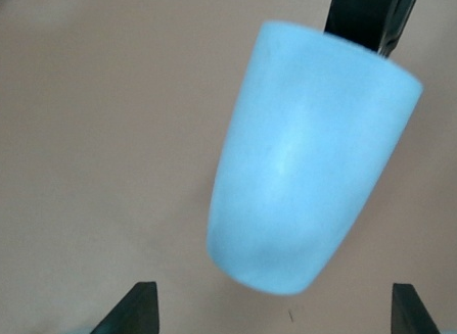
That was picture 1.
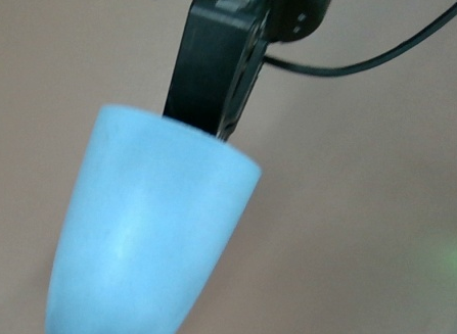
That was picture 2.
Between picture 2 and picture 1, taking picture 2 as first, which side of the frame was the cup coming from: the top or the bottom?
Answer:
The bottom
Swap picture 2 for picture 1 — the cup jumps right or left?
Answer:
Right
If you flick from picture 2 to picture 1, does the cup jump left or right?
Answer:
Right
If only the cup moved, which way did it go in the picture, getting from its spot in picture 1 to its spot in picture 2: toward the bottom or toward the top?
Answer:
Toward the bottom
